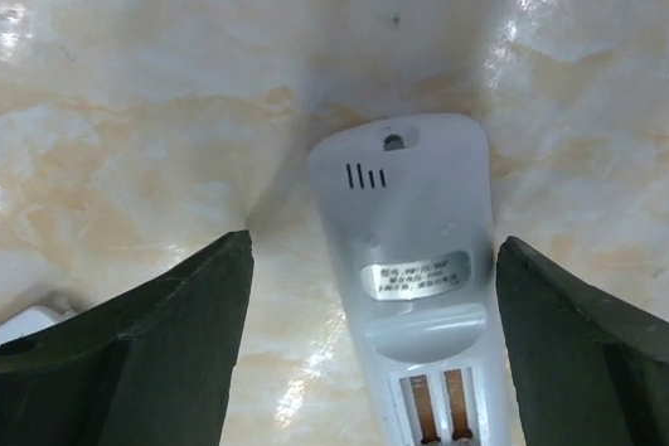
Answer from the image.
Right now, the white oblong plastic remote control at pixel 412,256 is 0.7 inches from the gripper tips.
